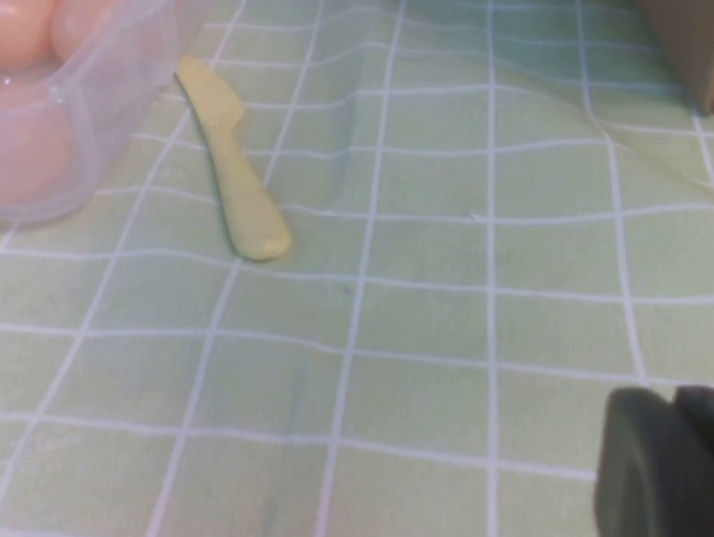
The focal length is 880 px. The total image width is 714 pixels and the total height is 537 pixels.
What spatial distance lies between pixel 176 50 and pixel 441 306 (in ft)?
0.69

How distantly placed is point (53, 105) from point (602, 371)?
210 millimetres

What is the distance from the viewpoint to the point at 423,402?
27.5cm

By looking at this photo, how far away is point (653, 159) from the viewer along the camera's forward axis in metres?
0.36

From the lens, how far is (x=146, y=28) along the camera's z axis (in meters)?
0.39

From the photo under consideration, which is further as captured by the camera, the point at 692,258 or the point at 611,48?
the point at 611,48

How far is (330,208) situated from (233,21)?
177 mm

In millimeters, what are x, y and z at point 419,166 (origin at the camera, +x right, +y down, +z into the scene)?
(26, -42, 367)

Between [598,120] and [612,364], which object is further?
[598,120]

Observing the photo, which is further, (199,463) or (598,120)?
(598,120)

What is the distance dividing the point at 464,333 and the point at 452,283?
0.03m

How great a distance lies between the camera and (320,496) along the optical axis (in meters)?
0.25

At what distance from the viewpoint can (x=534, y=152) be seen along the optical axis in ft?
1.22

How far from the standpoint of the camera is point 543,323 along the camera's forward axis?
298 millimetres

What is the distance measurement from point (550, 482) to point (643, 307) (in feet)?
0.27

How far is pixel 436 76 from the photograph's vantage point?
419 mm

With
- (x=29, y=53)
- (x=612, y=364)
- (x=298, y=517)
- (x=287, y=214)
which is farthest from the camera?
(x=29, y=53)

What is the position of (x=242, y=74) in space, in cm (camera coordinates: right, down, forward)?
(-5.7, -9.5, 43.3)

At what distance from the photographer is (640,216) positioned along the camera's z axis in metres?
0.33

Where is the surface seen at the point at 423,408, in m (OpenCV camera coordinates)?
(0.021, 0.043, 0.273)

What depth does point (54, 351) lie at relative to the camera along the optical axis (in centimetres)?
29.6

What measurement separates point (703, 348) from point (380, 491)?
4.54 inches

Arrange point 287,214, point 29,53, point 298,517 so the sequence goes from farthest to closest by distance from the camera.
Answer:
point 29,53 → point 287,214 → point 298,517
